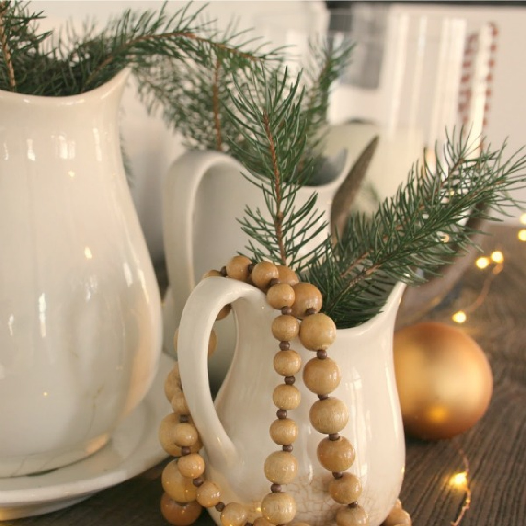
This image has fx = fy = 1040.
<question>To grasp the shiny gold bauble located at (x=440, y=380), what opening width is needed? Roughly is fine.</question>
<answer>About 7 centimeters</answer>
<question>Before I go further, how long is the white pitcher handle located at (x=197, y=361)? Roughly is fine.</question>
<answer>About 10 centimeters</answer>
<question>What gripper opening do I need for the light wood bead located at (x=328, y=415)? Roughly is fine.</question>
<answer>About 2 centimeters</answer>
